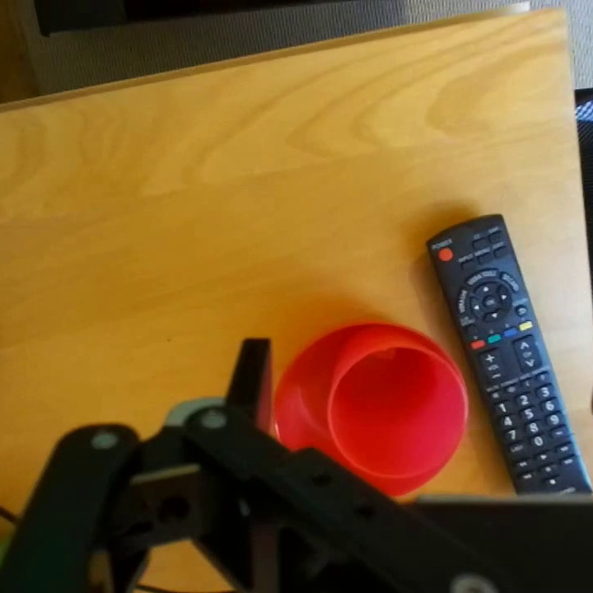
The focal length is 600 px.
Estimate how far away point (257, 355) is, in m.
0.143
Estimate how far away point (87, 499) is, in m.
0.092
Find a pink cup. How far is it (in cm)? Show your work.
Position in the image: (400, 412)
Edges: (294, 361), (461, 441)
Apparent span = √((461 − 294)² + (441 − 361)²) = 185 px
Physical span ≈ 10.7 cm
Depth = focal length × physical span / apparent span = 600 × 10.7 / 185 = 34.7 cm
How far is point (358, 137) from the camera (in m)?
0.379
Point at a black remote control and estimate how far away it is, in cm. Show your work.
Position in the image: (504, 353)
Edges: (474, 375), (546, 352)
Apparent span = √((546 − 474)² + (375 − 352)²) = 76 px
Physical span ≈ 4.8 cm
Depth = focal length × physical span / apparent span = 600 × 4.8 / 76 = 37.9 cm
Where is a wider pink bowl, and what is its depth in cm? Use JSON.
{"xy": [301, 404], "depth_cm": 36.5}
